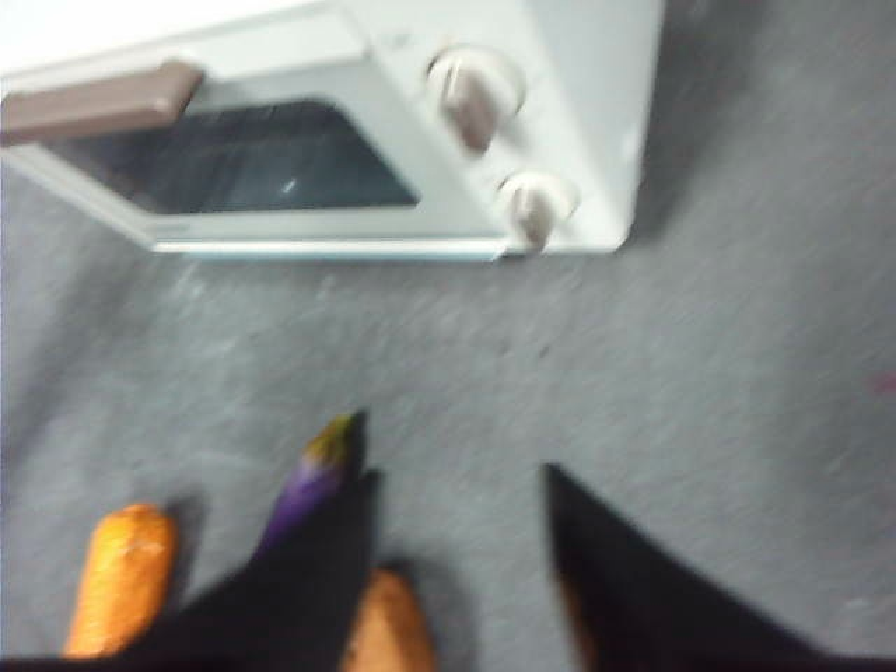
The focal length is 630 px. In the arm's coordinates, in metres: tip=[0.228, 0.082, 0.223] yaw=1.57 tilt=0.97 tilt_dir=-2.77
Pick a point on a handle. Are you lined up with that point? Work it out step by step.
Handle: pixel (147, 98)
Spot straight below the gripper: (667, 600)
Gap right in the picture ≈ -0.136 m
Gap up in the picture ≈ 0.169 m
Picture right, in the arm's axes = (cos(yaw), sin(yaw)) = (cos(1.57), sin(1.57)) = (0.001, 1.000)
Picture up, in the arm's axes = (-sin(yaw), cos(yaw)) = (-1.000, 0.001)
Move = gap right × picture right + gap up × picture up = -0.136 × (0.001, 1.000) + 0.169 × (-1.000, 0.001) = (-0.169, -0.136) m
Target = tip + move = (0.228, 0.082) + (-0.169, -0.136) = (0.059, -0.054) m
Length of the move = √((-0.169)² + (-0.136)²) = 0.217 m
Lined up (within 0.02 m)? 0.217 ≥ 0.02, so no
